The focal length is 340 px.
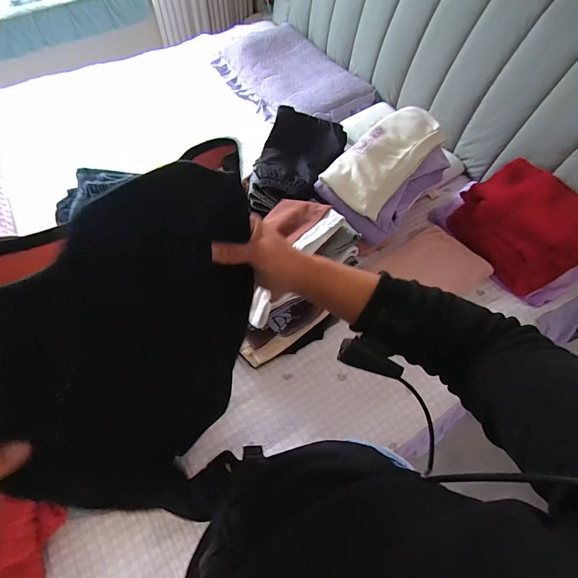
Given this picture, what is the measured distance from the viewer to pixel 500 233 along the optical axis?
1012 millimetres

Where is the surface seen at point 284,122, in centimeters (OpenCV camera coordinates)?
(-1.6, -55.8, 113.4)

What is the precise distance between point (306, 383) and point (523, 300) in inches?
28.55

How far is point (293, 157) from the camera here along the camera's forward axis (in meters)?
1.16

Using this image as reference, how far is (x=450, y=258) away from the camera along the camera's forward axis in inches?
41.16

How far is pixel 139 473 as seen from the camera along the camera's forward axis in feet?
1.38

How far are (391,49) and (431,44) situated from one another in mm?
183

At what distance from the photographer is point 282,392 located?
891 mm

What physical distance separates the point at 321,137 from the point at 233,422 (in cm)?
93.0

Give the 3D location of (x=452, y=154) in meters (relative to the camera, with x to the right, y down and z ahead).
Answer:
(0.634, -0.523, 1.314)

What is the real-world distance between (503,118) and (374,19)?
2.262ft

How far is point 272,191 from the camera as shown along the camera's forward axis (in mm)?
1024

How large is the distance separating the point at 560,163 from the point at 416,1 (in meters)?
0.78

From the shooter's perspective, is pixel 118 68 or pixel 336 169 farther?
pixel 118 68

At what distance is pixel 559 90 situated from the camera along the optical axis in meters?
0.99

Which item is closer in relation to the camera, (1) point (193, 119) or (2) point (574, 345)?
(2) point (574, 345)

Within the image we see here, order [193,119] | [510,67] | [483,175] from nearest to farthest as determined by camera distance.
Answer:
1. [510,67]
2. [483,175]
3. [193,119]

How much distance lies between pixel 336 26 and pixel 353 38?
0.12 metres

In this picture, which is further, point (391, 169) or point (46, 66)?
point (46, 66)

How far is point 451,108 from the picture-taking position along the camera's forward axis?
126.3 centimetres

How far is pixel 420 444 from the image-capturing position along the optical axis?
90.1 cm

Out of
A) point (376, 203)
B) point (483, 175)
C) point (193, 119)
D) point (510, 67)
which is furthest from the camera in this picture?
point (193, 119)

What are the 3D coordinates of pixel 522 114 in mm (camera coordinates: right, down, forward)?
(748, -560, 1084)
